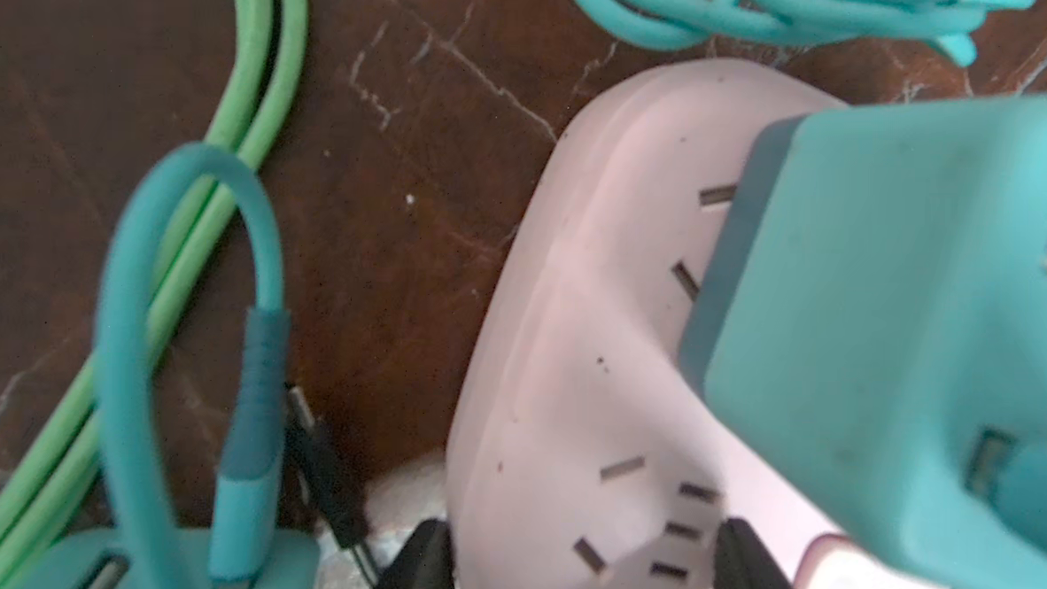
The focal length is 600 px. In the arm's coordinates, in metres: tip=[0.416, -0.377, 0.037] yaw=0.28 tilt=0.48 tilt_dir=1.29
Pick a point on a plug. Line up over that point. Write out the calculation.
Plug: pixel (957, 278)
Going straight down, the gripper lands at: (579, 559)
Error right in the image ≈ 0.018 m
Error up in the image ≈ 0.049 m
Image right, in the arm's axes = (cos(yaw), sin(yaw)) = (cos(0.28), sin(0.28)) = (0.961, 0.276)
Image up, in the arm's axes = (-sin(yaw), cos(yaw)) = (-0.276, 0.961)
Move = error right × image right + error up × image up = 0.018 × (0.961, 0.276) + 0.049 × (-0.276, 0.961) = (0.004, 0.052) m
Goal = tip + move = (0.416, -0.377) + (0.004, 0.052) = (0.420, -0.325) m
Length of the move = √(0.004² + 0.052²) = 0.052 m
Lined up before moving (within 0.02 m)? 0.052 ≥ 0.02, so no
